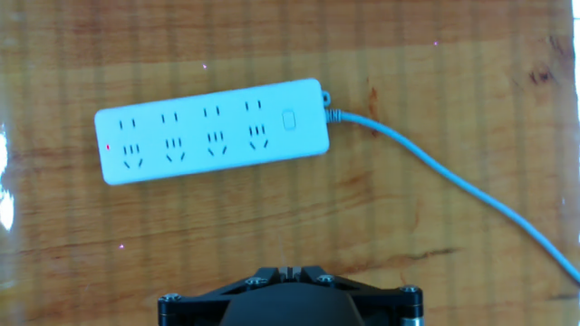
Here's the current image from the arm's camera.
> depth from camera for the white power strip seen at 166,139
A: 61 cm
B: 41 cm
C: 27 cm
B
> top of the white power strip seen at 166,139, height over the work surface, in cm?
3 cm.
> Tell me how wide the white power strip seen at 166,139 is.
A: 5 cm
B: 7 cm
B
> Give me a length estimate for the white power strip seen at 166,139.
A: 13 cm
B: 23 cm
B
